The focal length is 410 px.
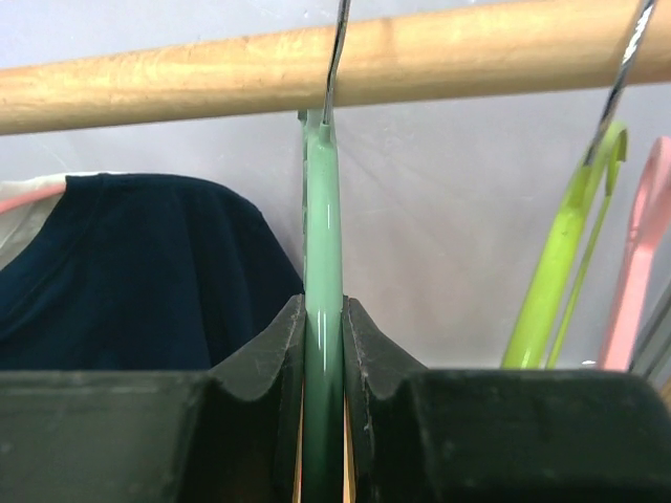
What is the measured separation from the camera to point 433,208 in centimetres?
45.8

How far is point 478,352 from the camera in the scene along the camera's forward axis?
2.072ft

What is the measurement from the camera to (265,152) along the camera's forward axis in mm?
433

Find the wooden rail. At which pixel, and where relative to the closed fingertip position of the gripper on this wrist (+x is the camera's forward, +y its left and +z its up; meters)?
(157, 84), offset (0.006, 0.063, 0.083)

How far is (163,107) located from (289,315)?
101mm

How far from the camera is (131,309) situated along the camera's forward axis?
13.77 inches

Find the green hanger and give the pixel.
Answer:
(322, 210)

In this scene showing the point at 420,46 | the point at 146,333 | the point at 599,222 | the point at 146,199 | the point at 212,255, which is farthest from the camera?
the point at 599,222

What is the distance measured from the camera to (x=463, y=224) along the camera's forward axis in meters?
0.469

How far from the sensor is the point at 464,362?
2.140 feet

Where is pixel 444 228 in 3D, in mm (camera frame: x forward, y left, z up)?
(476, -132, 32)

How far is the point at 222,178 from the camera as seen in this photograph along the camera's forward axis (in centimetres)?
45.9

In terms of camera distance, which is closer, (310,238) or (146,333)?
(310,238)

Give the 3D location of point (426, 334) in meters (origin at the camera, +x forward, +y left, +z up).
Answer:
(0.613, -0.143, -0.117)

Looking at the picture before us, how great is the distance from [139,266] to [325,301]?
0.890 feet

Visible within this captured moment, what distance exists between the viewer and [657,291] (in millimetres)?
512

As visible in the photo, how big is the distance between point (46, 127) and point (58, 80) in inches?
0.96

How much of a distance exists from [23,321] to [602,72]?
35.4cm

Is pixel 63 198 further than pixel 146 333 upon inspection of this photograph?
No
